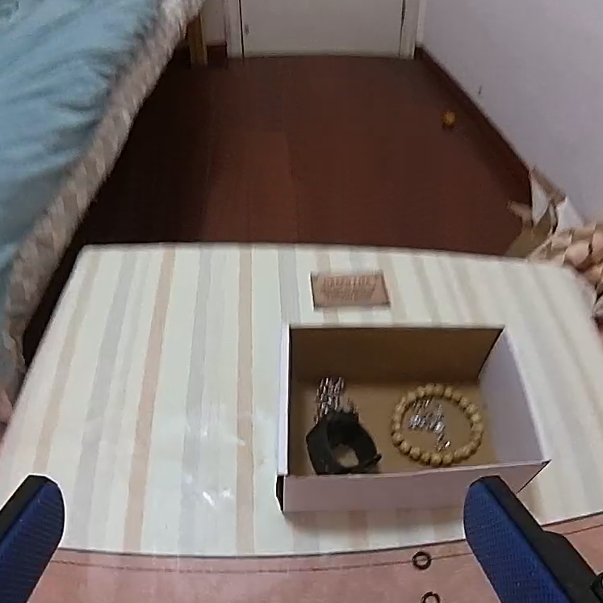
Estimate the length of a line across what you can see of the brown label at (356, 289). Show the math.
True span ≈ 7.4 cm
Edges: (312, 290), (386, 289)
Apparent span = sqrt((386 - 312)^2 + (290 - 289)^2) = 74 px
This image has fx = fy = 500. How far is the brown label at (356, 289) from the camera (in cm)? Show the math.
Distance = focal length * true span / apparent span = 500 * 7.4 / 74 = 50.0 cm
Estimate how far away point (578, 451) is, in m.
0.353
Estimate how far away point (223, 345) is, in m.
0.441
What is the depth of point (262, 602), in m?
0.299
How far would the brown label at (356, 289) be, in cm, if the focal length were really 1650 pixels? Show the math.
Distance = focal length * true span / apparent span = 1650 * 7.4 / 74 = 165.0 cm
